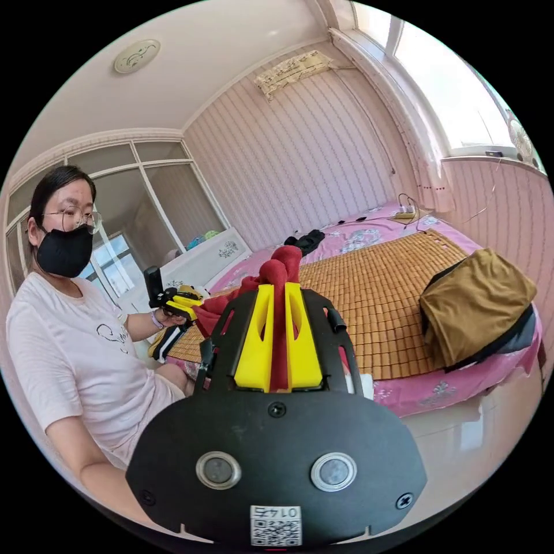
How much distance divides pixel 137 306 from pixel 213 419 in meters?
1.77

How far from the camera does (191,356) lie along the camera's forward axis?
842mm

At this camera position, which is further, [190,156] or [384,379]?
[190,156]

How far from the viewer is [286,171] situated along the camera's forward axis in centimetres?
186.4

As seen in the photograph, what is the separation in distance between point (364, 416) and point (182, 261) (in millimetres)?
2064

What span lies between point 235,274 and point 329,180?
1714mm

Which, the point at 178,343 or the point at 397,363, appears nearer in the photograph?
the point at 397,363

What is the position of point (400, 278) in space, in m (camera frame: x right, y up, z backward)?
(0.536, 0.018, -0.586)

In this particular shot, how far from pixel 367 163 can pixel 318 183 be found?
2.321 ft

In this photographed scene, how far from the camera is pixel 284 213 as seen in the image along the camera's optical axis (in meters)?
2.21

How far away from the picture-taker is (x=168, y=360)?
3.139 feet

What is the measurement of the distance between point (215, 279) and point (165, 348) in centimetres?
114.0

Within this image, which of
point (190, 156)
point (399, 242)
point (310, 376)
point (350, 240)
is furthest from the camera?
point (190, 156)

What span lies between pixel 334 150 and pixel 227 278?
2132mm

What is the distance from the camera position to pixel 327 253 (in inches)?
47.98

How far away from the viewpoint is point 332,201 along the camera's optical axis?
191.3 cm

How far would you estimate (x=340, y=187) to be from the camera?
1779 mm

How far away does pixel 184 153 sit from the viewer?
1.94 metres

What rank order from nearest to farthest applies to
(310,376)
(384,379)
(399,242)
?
(310,376), (384,379), (399,242)

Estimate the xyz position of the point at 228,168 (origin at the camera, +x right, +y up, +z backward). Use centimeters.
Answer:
(-74.2, 172.7, -202.9)

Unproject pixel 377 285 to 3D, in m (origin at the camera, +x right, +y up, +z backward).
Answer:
(0.440, -0.012, -0.638)

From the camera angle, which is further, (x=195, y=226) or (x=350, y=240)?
(x=195, y=226)

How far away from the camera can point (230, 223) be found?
8.440ft
